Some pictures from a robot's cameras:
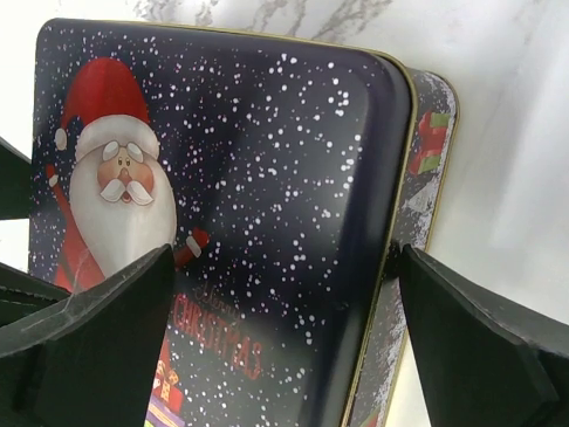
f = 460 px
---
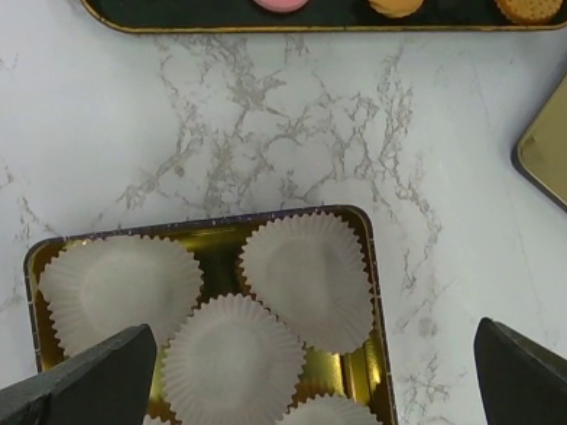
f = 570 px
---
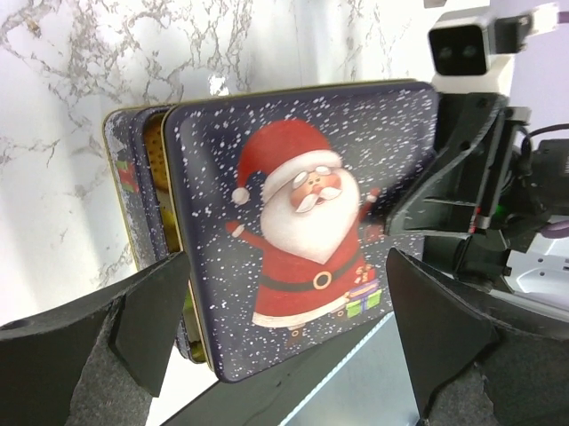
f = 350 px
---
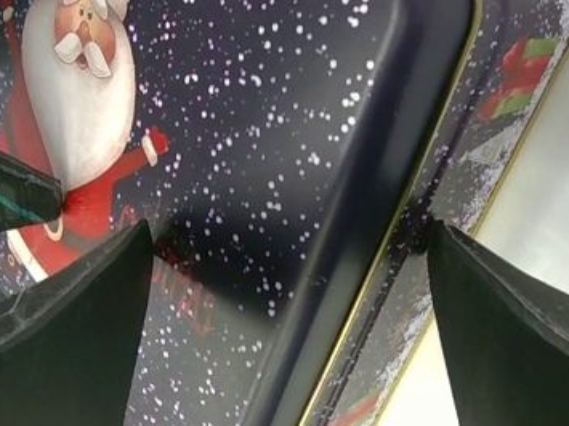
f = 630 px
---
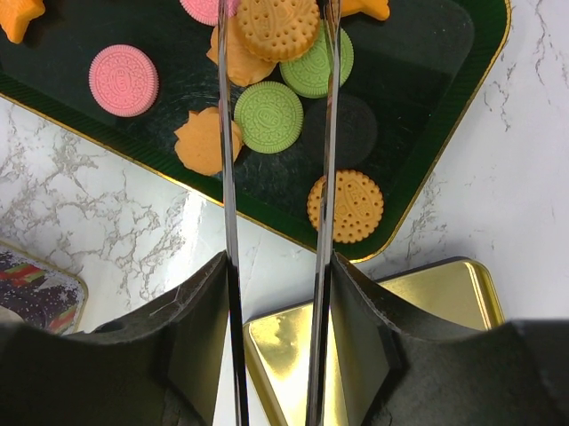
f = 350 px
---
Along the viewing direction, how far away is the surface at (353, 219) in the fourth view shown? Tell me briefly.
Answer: That's 11.8 cm.
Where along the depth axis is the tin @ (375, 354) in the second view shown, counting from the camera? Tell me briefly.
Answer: The depth is 30.2 cm.
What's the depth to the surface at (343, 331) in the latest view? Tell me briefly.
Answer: Estimated at 11.1 cm.
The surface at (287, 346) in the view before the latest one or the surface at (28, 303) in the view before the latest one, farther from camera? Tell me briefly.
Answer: the surface at (287, 346) in the view before the latest one
